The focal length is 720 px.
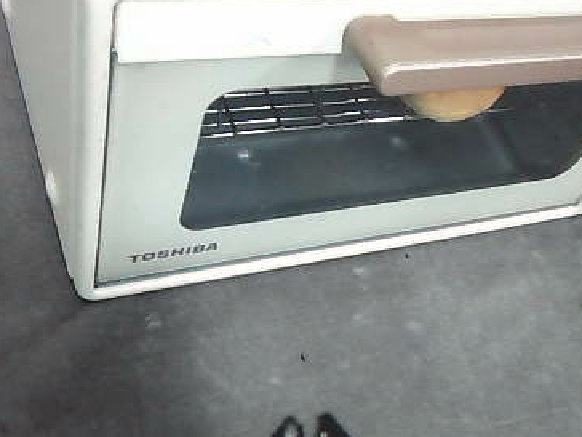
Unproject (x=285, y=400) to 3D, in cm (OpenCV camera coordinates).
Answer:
(-0.3, 9.2, 36.3)

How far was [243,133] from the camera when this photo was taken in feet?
1.42

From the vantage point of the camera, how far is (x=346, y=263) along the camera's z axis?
1.390ft

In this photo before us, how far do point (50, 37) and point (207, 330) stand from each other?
16.7 centimetres

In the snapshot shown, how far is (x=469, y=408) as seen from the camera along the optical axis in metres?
0.39

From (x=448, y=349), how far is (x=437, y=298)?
1.33 inches

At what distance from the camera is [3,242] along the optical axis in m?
0.37

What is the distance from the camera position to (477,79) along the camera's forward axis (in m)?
0.24

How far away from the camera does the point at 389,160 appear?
457mm

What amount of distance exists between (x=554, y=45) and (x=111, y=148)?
0.16 m

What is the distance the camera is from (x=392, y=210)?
0.37 metres

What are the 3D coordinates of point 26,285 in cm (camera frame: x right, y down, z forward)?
(-13.1, 3.4, 36.3)

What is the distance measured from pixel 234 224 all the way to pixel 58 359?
107 mm

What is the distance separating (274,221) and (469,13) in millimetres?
134

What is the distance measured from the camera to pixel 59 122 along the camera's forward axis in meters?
0.28

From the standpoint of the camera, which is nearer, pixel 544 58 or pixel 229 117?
pixel 544 58

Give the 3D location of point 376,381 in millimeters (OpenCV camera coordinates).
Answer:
(46, 87, 382)

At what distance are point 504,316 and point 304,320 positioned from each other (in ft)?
0.42

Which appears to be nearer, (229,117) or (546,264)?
(229,117)

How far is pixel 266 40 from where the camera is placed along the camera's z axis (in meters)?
0.23

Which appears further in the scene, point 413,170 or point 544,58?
point 413,170

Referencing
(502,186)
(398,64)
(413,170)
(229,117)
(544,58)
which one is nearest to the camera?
(398,64)

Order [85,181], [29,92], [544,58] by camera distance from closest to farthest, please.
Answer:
[544,58]
[85,181]
[29,92]
